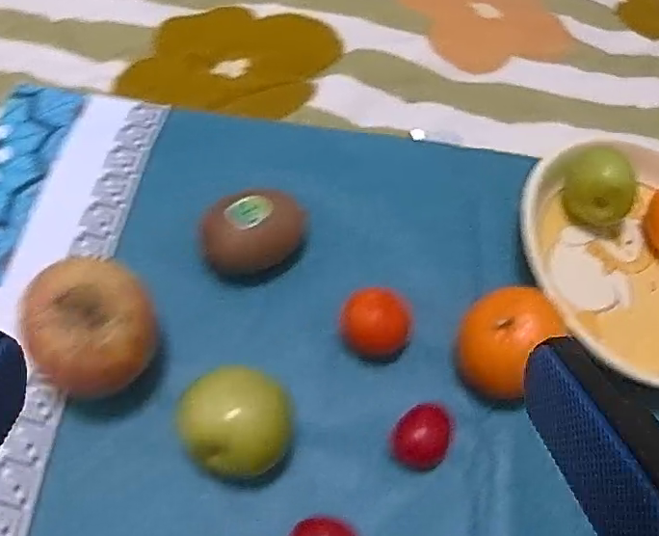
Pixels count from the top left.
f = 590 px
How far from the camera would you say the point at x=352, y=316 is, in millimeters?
315 millimeters, roughly.
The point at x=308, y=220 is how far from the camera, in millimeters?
Roughly 379 millimeters.
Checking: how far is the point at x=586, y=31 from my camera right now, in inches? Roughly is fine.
33 inches, roughly.
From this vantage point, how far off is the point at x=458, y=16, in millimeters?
I'd estimate 817 millimeters.
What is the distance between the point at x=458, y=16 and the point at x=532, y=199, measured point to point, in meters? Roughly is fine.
Approximately 0.57 meters.
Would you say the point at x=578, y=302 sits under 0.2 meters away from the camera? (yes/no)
No
